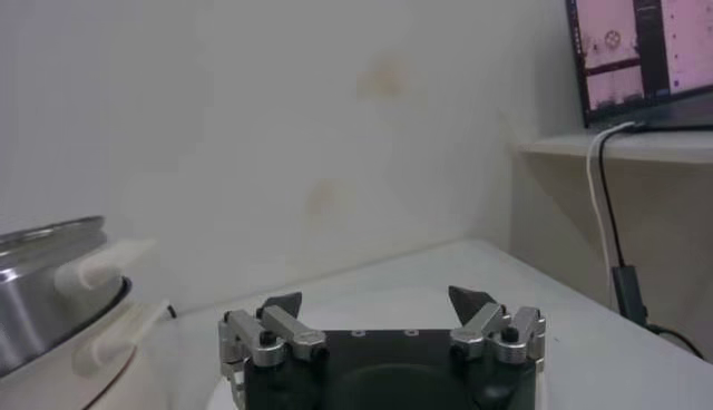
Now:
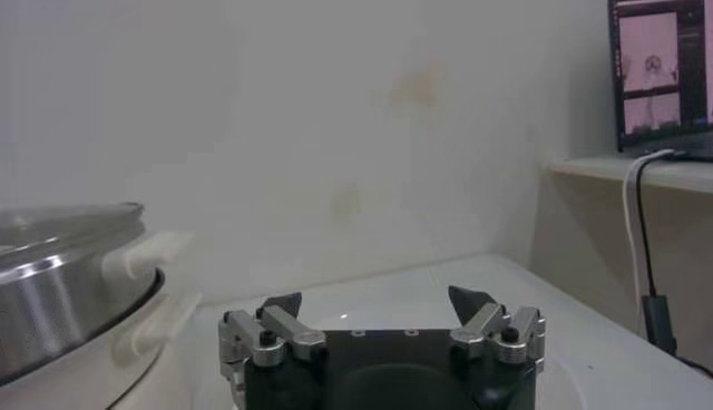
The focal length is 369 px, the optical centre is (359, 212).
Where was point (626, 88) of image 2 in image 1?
[587, 65]
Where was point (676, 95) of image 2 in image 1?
[638, 68]
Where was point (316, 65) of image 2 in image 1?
[279, 65]
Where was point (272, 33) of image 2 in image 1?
[231, 37]
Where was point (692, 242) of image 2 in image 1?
[667, 211]
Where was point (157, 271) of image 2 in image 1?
[123, 278]
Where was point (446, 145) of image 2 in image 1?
[415, 134]
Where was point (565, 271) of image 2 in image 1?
[545, 250]
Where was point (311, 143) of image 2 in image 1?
[280, 143]
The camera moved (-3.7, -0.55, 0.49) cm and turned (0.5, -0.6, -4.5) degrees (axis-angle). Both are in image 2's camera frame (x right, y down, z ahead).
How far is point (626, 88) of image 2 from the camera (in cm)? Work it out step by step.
Match in image 1: (587, 65)
Lens distortion: small
Corrected for the turn = (587, 65) rotated by (-0.5, 0.6, 4.5) degrees = (602, 86)
Shift in x = 602 - 626 = -24 px
Pixels from centre = 602 - 359 = 243 px
Depth = (focal length * move right - pixels from centre * move ahead) / shift = (369 * (-3.7) - 243 * 0.49) / (-24) = (-1365.3 - 119.07) / (-24) = -1484.37 / (-24) = 61.8 cm
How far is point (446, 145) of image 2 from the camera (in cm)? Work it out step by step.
Match in image 1: (415, 134)
Lens distortion: small
Corrected for the turn = (415, 134) rotated by (-0.5, 0.6, 4.5) degrees = (425, 142)
Shift in x = 425 - 446 = -21 px
Pixels from centre = 425 - 359 = 66 px
Depth = (focal length * move right - pixels from centre * move ahead) / shift = (369 * (-3.7) - 66 * 0.49) / (-21) = (-1365.3 - 32.34) / (-21) = -1397.64 / (-21) = 66.6 cm
